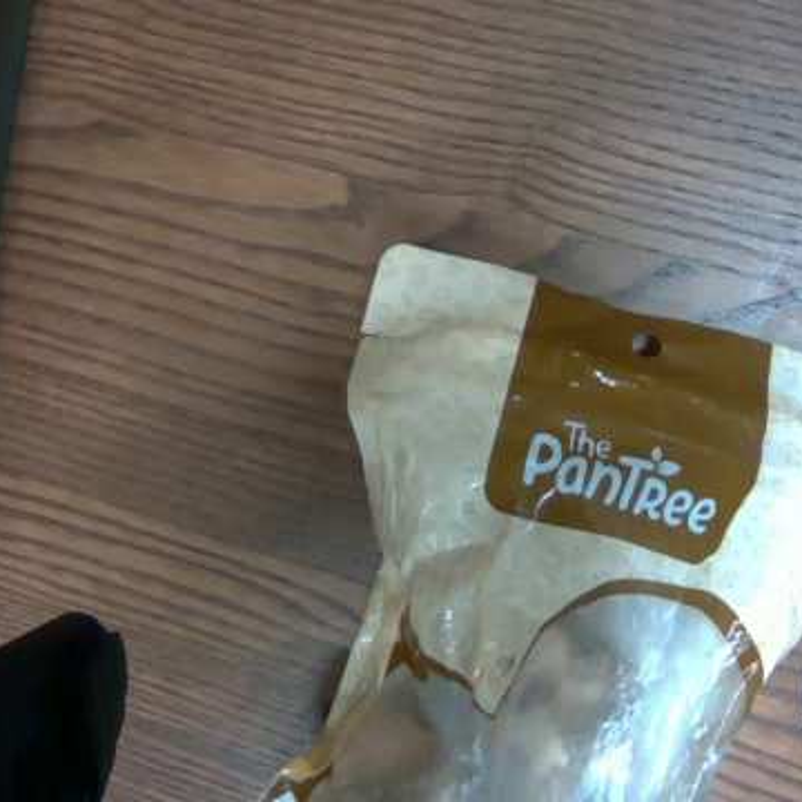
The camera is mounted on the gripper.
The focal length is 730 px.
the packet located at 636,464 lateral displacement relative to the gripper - 0.046 meters to the right
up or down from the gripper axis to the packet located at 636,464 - down
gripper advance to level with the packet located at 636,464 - 0.088 meters
